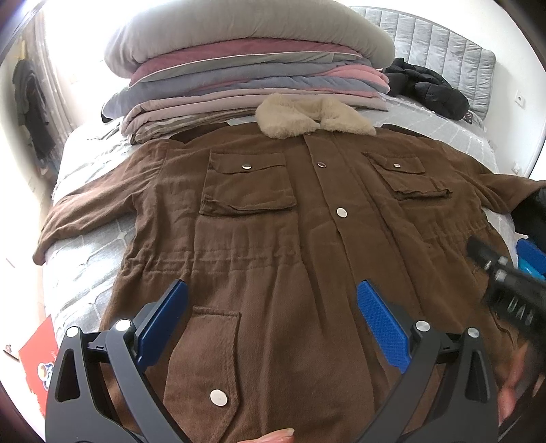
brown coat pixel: (273, 245)
